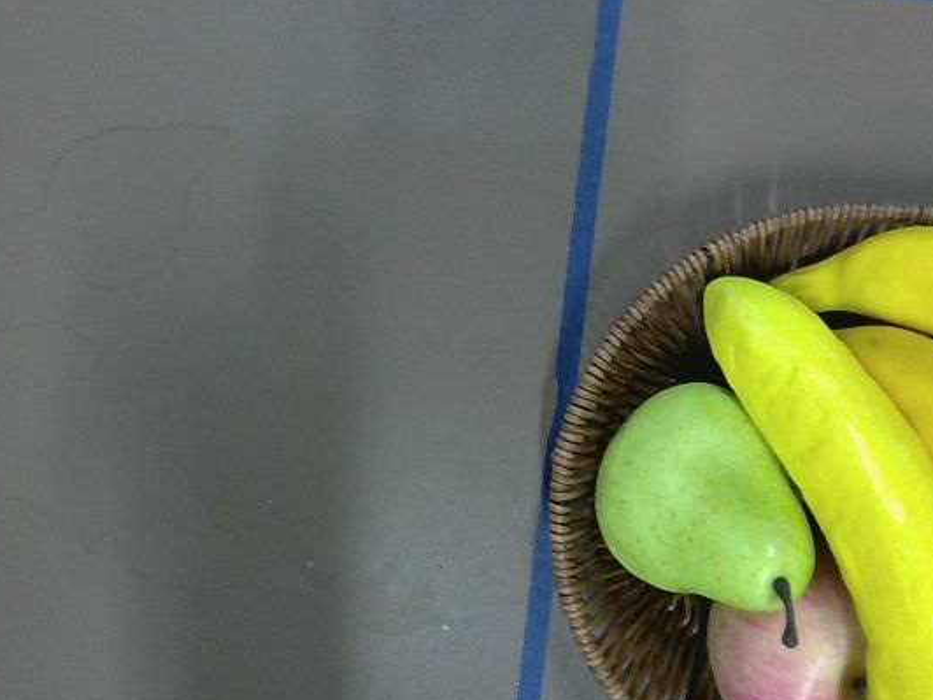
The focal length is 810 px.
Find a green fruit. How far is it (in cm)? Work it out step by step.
Location: (697, 504)
Edge pixels: (633, 414), (763, 609)
Apparent span = √((763 - 633)² + (609 - 414)²) = 234 px
Real span ≈ 7.7 cm
Distance from the camera = focal length · real span / apparent span = 810 · 7.7 / 234 = 26.7 cm
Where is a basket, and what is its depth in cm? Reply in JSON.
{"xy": [639, 634], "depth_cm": 32.3}
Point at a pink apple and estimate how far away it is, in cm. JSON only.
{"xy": [770, 683], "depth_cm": 27.4}
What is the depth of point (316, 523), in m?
0.348
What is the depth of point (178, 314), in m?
0.346
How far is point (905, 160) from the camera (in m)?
0.345
